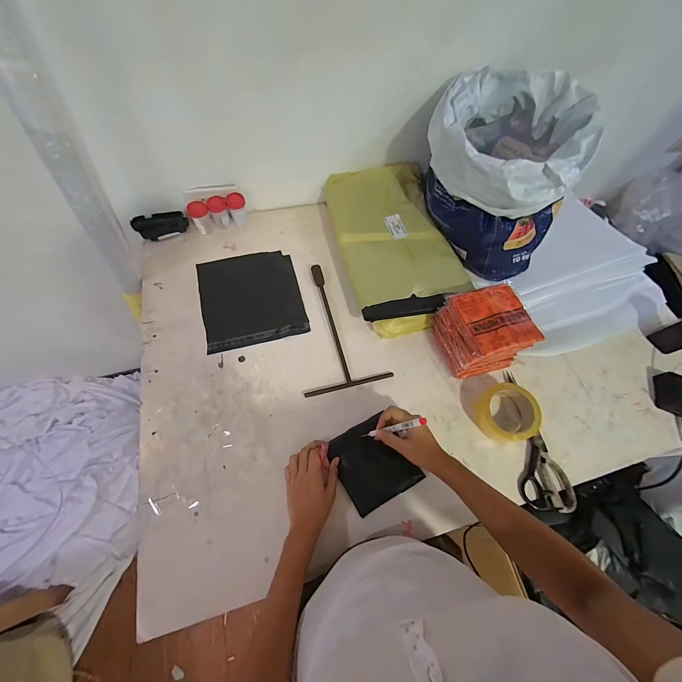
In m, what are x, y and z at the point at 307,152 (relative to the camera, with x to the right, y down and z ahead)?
(-0.082, -0.463, 0.708)

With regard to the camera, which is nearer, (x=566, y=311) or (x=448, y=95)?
(x=448, y=95)

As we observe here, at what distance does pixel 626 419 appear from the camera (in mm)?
592

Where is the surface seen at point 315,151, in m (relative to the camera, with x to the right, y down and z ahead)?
(-0.063, -0.465, 0.706)

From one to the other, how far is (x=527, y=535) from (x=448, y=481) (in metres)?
0.107

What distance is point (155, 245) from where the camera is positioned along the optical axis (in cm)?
69.0

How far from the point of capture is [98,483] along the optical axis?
1076 mm

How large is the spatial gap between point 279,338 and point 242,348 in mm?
79

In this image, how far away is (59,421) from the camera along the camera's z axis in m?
1.182

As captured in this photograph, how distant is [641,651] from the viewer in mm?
266

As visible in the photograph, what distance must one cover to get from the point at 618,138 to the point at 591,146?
1.140 m

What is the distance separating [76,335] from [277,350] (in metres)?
1.578

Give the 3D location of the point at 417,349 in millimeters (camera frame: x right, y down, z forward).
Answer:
(167, 19, 627)

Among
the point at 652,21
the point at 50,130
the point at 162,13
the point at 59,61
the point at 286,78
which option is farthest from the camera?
the point at 652,21

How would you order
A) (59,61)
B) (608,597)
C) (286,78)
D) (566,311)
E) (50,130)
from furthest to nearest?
(566,311)
(286,78)
(59,61)
(50,130)
(608,597)

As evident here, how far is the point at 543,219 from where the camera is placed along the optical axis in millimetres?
630

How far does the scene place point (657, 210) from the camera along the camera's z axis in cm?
103.2

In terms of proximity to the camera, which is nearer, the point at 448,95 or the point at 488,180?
the point at 488,180

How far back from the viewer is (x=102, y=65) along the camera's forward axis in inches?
19.01

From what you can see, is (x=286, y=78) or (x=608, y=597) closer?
(x=608, y=597)

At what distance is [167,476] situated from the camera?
1.588ft

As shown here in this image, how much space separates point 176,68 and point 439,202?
578 mm

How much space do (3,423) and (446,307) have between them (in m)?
1.720
